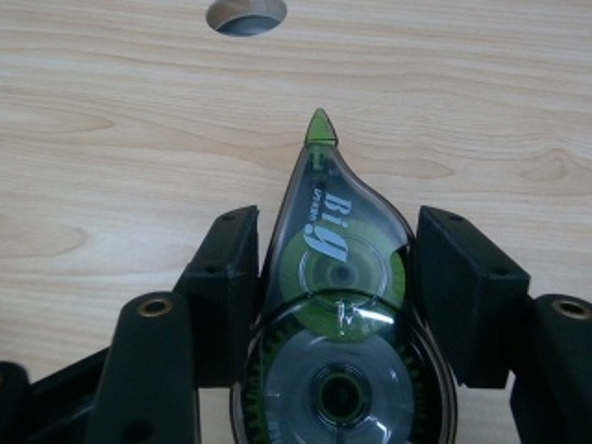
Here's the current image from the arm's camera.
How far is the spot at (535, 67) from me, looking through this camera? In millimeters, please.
208 mm.
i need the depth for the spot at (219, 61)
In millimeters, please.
221 mm.
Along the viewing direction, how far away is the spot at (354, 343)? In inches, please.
3.1 in.
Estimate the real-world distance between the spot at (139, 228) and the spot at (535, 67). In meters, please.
0.211 m.
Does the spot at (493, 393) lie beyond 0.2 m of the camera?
No.
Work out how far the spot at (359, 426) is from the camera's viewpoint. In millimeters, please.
74 mm.
